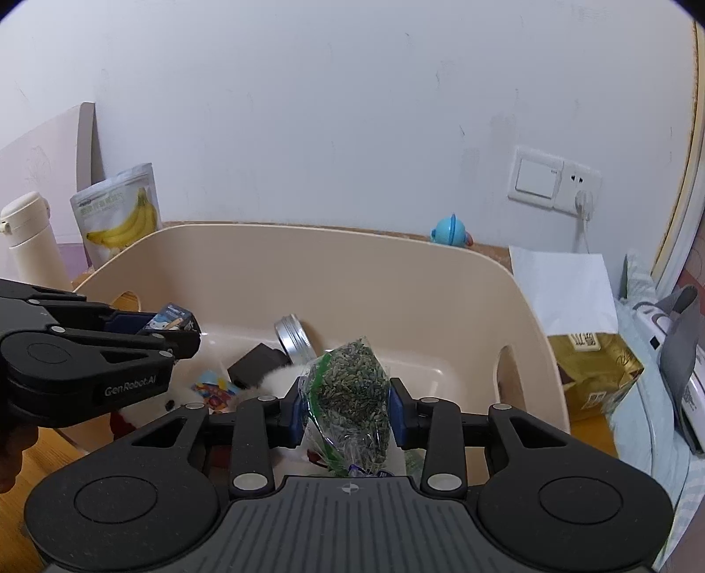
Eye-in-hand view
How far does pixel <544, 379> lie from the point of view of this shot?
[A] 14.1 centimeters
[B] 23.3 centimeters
[A]

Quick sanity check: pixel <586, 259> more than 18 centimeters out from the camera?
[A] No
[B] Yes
[B]

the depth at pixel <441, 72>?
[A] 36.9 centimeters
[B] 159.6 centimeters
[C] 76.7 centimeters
[A]

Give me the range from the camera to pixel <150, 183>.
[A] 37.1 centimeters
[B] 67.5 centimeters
[A]

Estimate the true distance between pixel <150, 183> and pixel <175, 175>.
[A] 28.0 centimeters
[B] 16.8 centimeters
[B]

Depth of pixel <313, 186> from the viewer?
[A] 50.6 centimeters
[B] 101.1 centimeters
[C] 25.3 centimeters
[A]

